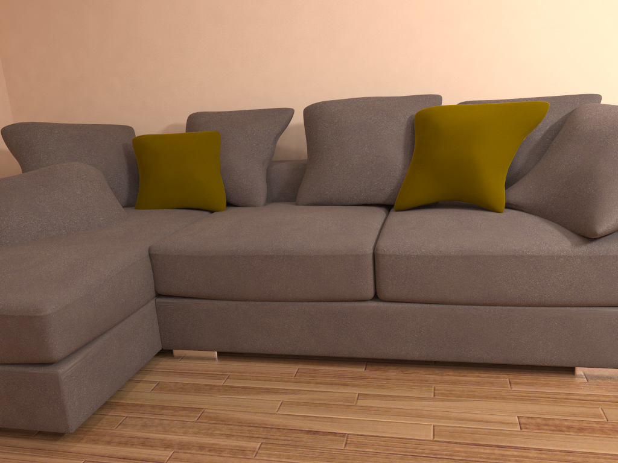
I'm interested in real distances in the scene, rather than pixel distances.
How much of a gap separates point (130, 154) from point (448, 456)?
2.55m

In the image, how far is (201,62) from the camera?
357 centimetres

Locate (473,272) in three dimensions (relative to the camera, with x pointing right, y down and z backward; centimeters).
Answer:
(63, 16, -204)

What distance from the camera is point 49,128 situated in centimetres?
312

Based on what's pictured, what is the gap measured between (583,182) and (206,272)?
1.56m

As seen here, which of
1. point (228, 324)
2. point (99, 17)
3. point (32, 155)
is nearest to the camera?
point (228, 324)

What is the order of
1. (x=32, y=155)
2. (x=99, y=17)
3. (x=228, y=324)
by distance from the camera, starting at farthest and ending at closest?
(x=99, y=17) → (x=32, y=155) → (x=228, y=324)

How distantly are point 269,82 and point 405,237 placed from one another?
179 centimetres

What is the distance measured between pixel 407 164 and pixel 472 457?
148cm

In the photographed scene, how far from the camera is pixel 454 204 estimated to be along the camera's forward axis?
2.63 m

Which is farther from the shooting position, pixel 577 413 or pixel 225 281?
pixel 225 281

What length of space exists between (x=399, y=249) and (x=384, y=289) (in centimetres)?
18

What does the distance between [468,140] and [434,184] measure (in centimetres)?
25

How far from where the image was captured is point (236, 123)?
3.17 meters

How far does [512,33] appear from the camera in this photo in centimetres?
311

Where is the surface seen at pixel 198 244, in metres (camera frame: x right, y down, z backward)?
(-0.48, 0.06, -2.32)

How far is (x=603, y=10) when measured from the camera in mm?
2975

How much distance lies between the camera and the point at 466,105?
2.62 m

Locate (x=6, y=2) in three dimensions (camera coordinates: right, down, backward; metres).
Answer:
(-2.14, -1.62, -3.78)

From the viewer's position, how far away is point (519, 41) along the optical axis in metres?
3.11

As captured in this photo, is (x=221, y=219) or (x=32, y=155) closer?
(x=221, y=219)

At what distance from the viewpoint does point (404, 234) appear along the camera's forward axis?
2.21m

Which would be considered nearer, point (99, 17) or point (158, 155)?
point (158, 155)
